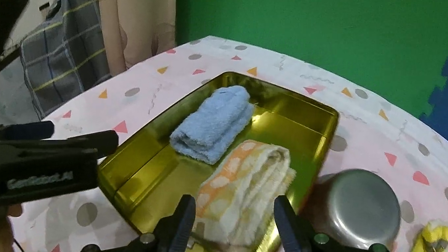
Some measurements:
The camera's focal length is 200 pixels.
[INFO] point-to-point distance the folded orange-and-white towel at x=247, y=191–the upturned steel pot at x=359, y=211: 0.10 metres
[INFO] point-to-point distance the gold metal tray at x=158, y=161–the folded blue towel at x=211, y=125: 0.08 metres
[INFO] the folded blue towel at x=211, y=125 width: 0.06 metres
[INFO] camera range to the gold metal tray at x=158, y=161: 0.23 metres
